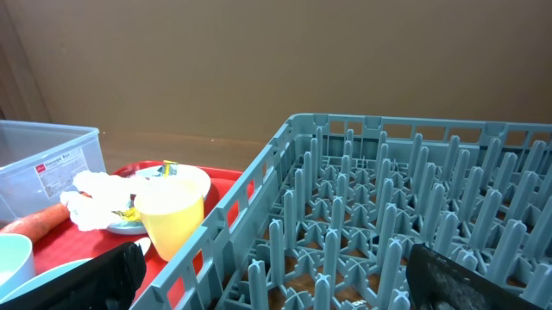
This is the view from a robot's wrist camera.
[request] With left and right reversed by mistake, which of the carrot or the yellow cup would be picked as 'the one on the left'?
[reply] The yellow cup
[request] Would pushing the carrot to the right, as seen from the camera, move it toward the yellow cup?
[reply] Yes
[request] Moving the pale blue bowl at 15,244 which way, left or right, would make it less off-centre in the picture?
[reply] Right
